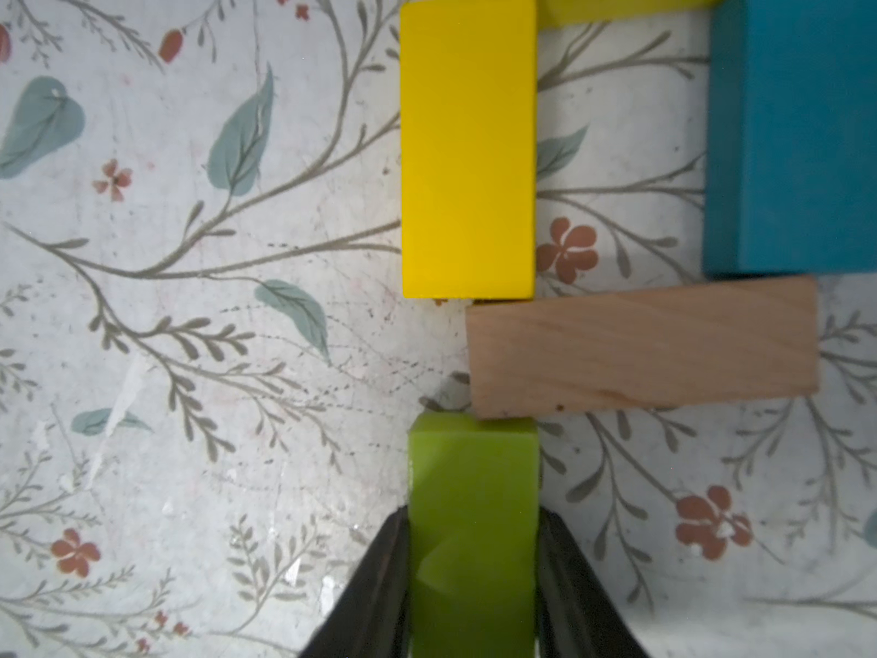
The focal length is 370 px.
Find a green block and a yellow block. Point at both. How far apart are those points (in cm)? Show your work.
Green block: pixel (473, 460), depth: about 8.1 cm
Yellow block: pixel (470, 42), depth: about 7.9 cm
Gap in the image plane: about 8.4 cm
Depth gap = 8.1 - 7.9 = 0.2 cm
Distance = sqrt(gap in the image plane^2 + depth gap^2) = sqrt(8.4^2 + 0.2^2) = 8.4 cm
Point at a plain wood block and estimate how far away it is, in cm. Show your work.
Position in the image: (715, 341)
Edge pixels: (470, 362), (816, 334)
Size in pixels = sqrt((816 - 470)^2 + (362 - 334)^2) = 347 px
True size: about 7.4 cm
Depth = focal length * true size / size in pixels = 370 * 7.4 / 347 = 7.9 cm
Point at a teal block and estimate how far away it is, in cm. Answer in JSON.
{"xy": [798, 56], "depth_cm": 7.6}
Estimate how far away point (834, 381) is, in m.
0.09
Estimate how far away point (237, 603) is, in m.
0.11
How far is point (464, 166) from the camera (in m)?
0.08
